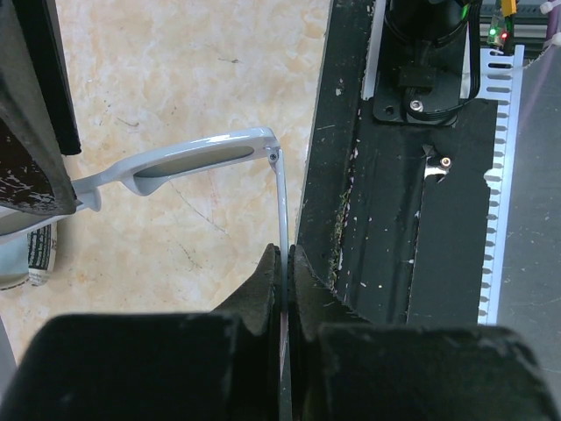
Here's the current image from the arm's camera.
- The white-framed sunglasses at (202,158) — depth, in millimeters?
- The camera is 131 millimeters from the white-framed sunglasses at (202,158).
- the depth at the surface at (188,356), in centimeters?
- 3 centimeters or so.
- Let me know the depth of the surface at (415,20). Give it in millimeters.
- I'd say 268 millimeters.
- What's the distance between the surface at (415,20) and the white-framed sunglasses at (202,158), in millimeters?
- Just about 231 millimeters.
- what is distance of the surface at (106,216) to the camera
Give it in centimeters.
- That's 34 centimeters.
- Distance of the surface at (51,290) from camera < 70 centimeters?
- yep
